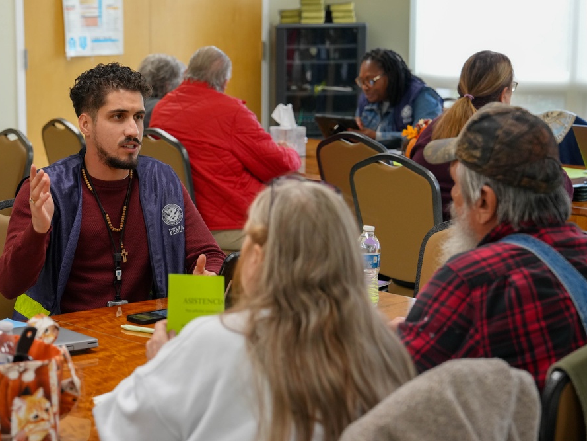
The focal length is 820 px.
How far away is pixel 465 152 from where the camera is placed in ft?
4.99

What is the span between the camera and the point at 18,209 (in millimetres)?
2345

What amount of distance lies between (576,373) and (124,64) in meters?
5.77

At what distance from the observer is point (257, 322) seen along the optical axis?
1143 millimetres

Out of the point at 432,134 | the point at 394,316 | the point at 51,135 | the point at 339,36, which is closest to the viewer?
the point at 394,316

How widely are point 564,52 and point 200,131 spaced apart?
11.5 ft

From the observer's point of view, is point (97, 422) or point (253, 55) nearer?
point (97, 422)

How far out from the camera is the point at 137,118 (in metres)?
2.61

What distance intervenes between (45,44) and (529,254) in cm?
532

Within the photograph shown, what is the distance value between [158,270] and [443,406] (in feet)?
5.31

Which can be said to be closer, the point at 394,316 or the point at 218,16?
the point at 394,316

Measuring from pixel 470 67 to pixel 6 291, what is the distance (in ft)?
7.22

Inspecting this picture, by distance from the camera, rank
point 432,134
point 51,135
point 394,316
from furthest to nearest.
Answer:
point 51,135
point 432,134
point 394,316

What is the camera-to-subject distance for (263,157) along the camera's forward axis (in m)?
4.11

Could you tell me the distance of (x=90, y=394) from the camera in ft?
5.15

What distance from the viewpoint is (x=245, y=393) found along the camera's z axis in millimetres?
1128

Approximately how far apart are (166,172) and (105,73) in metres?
0.36

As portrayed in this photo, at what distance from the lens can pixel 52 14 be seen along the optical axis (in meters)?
6.05

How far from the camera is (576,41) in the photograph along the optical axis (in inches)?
244

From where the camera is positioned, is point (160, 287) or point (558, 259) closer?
point (558, 259)

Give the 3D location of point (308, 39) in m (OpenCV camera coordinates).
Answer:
(0.14, -1.67, 7.58)

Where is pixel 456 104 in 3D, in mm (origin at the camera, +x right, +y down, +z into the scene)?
(630, -447, 3167)

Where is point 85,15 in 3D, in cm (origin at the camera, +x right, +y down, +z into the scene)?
(-159, -156, 624)
